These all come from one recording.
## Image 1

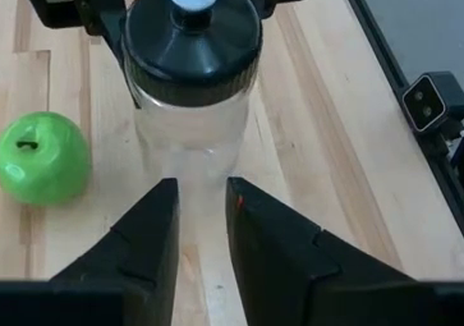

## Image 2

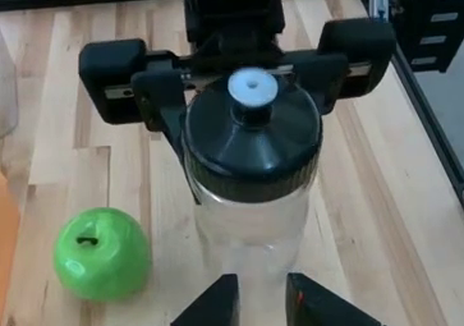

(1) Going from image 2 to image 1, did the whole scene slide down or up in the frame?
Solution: up
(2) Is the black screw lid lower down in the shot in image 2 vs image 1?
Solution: yes
